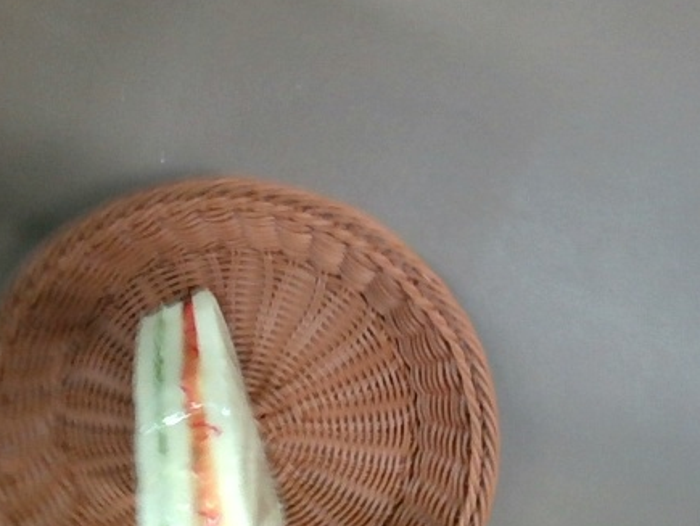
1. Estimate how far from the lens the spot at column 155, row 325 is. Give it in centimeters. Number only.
34.2
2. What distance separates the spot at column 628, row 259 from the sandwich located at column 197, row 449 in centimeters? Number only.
27.5
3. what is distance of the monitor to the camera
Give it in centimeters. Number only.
Can't see any monitor.
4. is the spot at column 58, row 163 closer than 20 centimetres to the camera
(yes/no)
No.
